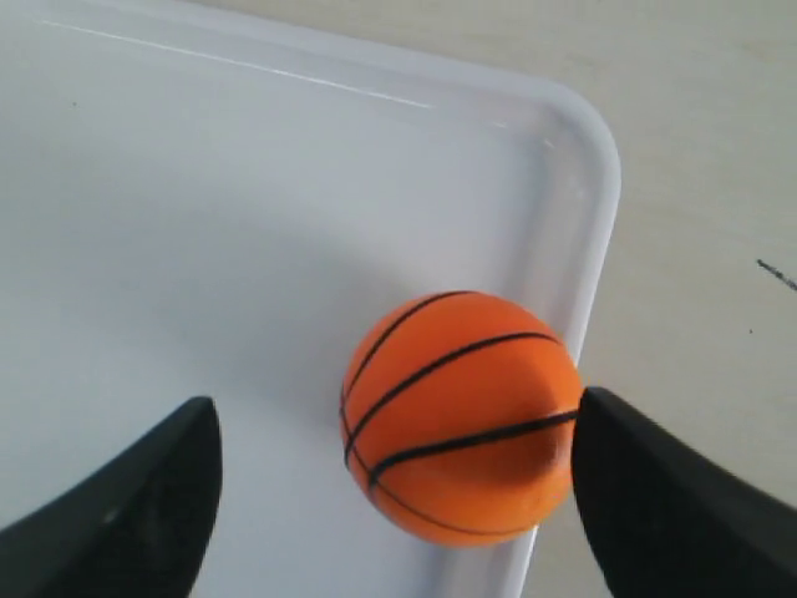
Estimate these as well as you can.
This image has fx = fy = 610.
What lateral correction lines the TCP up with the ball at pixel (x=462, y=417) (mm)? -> right by 14 mm
